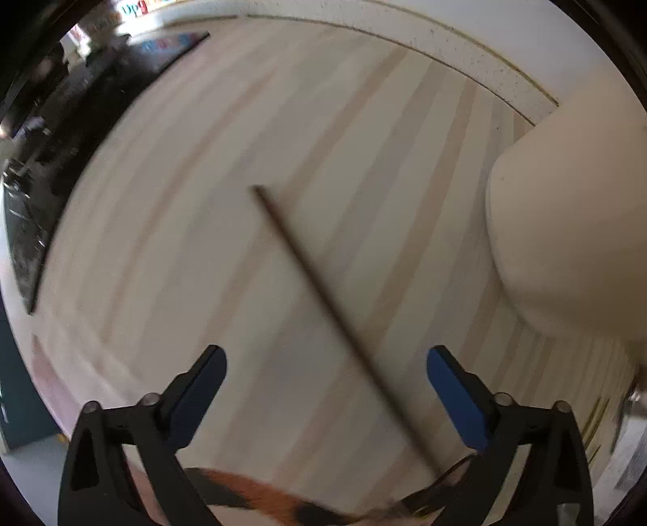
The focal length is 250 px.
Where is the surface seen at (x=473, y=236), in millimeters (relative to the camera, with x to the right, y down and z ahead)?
(97, -26, 155)

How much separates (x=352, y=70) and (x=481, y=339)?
0.237 m

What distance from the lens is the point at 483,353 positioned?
15.0cm

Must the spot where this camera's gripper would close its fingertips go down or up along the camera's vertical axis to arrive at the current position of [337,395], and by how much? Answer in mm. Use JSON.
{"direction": "down", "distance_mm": 40}

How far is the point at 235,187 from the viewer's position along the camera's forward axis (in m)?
0.149

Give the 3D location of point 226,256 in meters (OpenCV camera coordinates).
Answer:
(-0.069, -0.011, 0.145)

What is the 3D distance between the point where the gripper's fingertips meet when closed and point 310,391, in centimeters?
4.0

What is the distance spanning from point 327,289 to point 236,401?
0.311ft

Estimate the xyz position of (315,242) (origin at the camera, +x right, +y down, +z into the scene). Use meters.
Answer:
(-0.012, -0.019, 0.147)

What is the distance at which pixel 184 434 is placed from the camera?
0.061 m

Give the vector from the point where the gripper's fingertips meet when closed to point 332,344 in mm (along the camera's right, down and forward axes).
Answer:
(-2, 7, 12)

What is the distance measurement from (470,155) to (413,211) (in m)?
0.075

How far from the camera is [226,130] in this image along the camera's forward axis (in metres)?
0.153

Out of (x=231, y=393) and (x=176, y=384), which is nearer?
(x=176, y=384)

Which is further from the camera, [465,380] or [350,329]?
[350,329]

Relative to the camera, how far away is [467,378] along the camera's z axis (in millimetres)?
79

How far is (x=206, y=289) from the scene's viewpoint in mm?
144

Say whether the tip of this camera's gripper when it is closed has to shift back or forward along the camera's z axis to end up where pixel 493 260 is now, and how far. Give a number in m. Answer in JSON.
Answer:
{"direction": "forward", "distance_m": 0.024}

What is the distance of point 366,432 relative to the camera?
0.139 metres

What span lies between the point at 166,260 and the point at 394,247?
15.4 centimetres

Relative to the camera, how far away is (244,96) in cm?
15.6

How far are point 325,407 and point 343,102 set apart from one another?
0.213 meters

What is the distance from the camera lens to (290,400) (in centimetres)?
13.8

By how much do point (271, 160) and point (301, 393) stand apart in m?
0.151
